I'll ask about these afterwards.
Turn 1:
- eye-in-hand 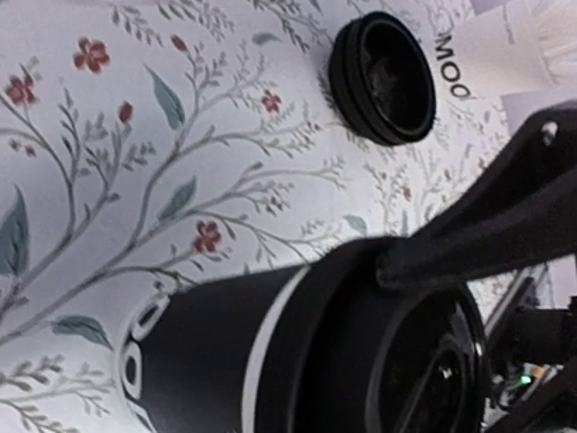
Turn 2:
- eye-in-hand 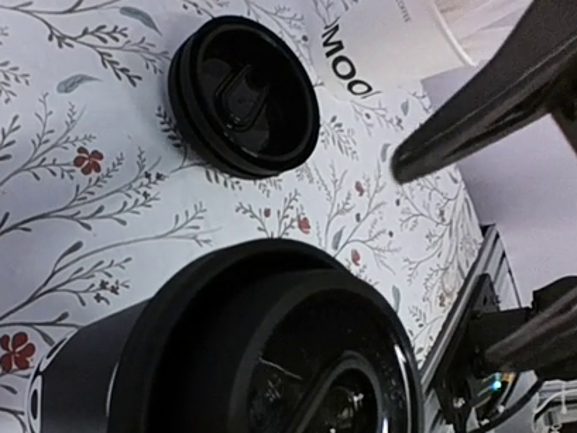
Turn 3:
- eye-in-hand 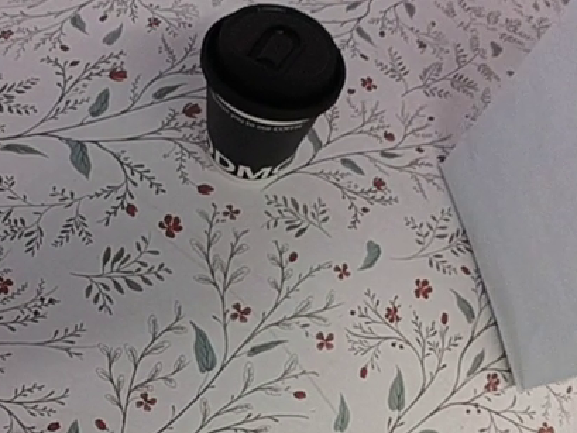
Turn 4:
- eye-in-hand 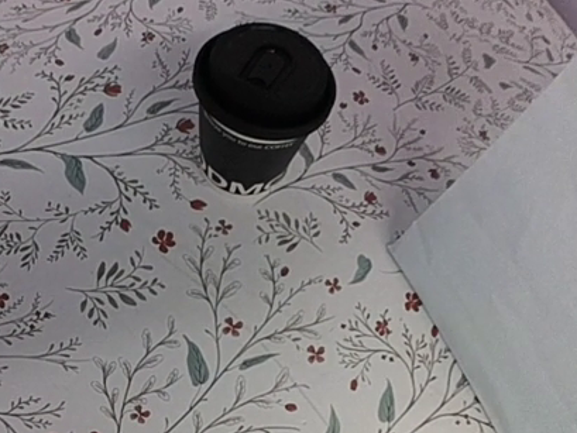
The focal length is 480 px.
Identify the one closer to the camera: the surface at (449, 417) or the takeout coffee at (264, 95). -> The takeout coffee at (264, 95).
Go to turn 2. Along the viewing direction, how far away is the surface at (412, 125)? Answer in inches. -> 18.9in.
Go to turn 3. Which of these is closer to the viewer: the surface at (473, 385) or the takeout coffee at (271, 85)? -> The takeout coffee at (271, 85).
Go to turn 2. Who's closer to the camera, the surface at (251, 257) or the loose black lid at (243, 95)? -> The surface at (251, 257).
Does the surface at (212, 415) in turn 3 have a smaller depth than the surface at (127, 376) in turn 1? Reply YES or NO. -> NO.
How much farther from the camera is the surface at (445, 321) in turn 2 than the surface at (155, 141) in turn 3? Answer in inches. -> 2.9in.
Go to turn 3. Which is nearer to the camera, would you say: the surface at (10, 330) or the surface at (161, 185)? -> The surface at (10, 330).
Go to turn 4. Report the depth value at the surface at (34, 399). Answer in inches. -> 10.5in.
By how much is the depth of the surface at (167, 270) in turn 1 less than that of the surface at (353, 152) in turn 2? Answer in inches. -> 6.7in.
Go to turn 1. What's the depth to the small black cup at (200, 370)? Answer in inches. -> 4.5in.
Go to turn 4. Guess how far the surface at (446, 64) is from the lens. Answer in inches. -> 20.3in.
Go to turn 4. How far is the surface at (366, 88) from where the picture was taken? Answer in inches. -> 18.1in.
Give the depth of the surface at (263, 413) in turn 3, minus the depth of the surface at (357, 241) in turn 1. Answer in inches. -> 7.0in.
